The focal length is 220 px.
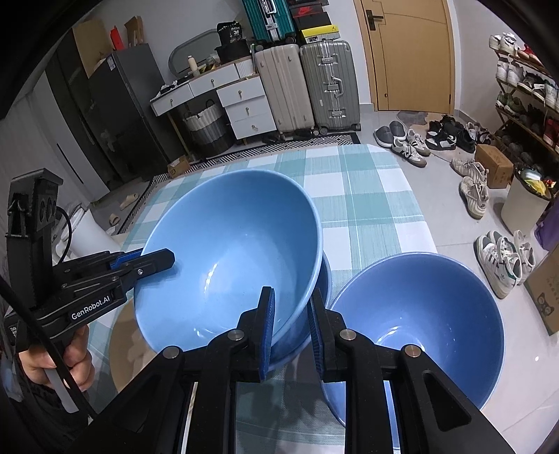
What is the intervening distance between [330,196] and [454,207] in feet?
3.10

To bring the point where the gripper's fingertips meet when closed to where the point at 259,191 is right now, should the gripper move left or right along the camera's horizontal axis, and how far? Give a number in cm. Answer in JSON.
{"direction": "left", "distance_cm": 3.1}

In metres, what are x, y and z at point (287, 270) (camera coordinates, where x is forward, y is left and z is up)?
(0.192, 0.002, -0.027)

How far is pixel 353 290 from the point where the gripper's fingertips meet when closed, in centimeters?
8.4

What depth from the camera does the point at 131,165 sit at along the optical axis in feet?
6.55

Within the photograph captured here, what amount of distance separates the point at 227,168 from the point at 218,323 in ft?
1.67

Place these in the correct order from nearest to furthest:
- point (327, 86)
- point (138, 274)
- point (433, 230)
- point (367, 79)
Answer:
point (138, 274) → point (433, 230) → point (327, 86) → point (367, 79)

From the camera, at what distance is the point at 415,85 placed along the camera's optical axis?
154.7cm

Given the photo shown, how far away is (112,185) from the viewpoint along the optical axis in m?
2.33

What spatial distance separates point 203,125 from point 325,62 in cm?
119.7

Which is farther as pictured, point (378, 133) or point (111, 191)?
point (111, 191)

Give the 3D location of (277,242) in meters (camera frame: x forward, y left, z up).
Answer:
(0.207, 0.013, -0.002)

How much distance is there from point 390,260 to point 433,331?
0.347 feet

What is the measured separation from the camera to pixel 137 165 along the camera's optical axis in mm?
1961

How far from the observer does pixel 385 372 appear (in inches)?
2.46

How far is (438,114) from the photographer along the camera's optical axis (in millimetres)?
1667

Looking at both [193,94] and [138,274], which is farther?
[193,94]

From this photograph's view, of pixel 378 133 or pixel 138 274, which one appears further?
pixel 378 133

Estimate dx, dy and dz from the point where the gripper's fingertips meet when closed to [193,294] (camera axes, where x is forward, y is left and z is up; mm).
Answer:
(67, 100, -19)

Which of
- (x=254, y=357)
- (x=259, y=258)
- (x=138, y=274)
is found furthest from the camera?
(x=259, y=258)

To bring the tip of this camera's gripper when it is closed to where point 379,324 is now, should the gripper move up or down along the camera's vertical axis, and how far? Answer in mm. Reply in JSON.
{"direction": "down", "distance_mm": 58}

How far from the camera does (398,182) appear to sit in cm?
39.2

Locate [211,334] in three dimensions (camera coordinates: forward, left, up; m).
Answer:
(0.174, 0.073, -0.086)

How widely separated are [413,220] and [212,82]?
183.2 cm

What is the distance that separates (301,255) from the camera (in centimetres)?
18.0

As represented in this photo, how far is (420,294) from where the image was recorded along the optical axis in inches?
7.89

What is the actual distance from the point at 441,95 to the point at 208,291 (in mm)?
2797
